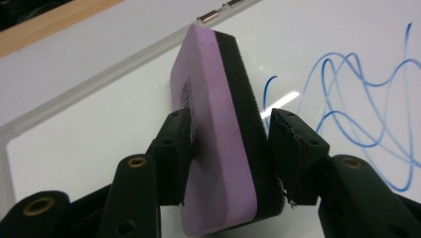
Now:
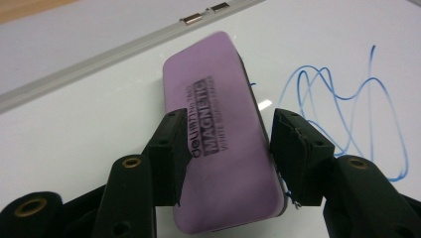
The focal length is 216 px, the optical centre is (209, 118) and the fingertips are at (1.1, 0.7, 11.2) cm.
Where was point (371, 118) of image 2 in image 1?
[409, 104]
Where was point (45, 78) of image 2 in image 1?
[76, 87]
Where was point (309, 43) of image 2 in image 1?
[333, 28]
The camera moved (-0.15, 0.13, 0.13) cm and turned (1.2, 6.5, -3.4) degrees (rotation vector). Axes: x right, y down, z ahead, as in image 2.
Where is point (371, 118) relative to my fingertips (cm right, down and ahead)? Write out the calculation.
Match in image 1: (409, 104)
Lens distortion: small
Without the rotation = (409, 104) rotated by (-1.2, -6.5, 3.4) degrees = (368, 120)
Shift in x = 368 - 371 = -3 px, too small to triangulate
Depth by eye ~ 16.1 cm
Right of the camera ~ 12.3 cm
Down from the camera ~ 0.0 cm
Offset = (right, down, depth) - fingertips = (12.3, 0.0, 16.1) - (1.1, 0.7, 11.2) = (11.2, -0.7, 4.9) cm
Between the fingers? no
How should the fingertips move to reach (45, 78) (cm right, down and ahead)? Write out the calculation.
Match in image 1: (76, 87)
Lens distortion: small
Without the rotation = (76, 87) rotated by (-1.2, -6.5, 3.4) degrees = (42, 80)
Shift in x = 42 - 45 = -3 px, too small to triangulate
Depth by eye ~ 17.2 cm
Right of the camera ~ -13.3 cm
Down from the camera ~ -3.2 cm
Offset = (right, down, depth) - fingertips = (-13.3, -3.2, 17.2) - (1.1, 0.7, 11.2) = (-14.4, -3.9, 6.0) cm
Between the fingers? no
